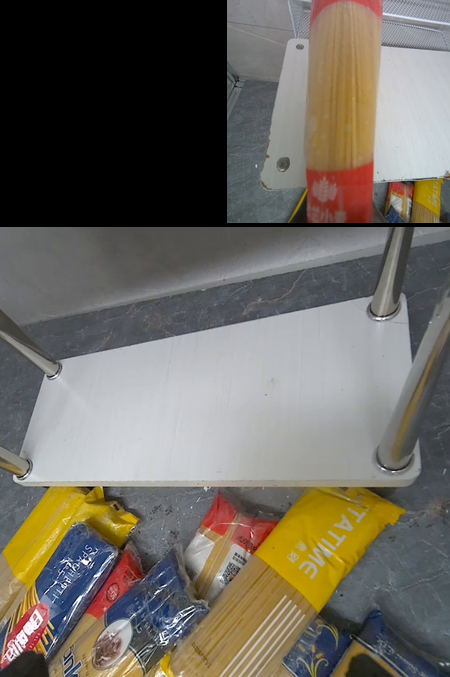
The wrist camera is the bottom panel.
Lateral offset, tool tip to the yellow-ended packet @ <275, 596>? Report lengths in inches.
Right: 3.0 inches.
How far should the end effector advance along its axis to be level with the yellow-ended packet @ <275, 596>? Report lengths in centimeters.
Roughly 15.2 centimeters.
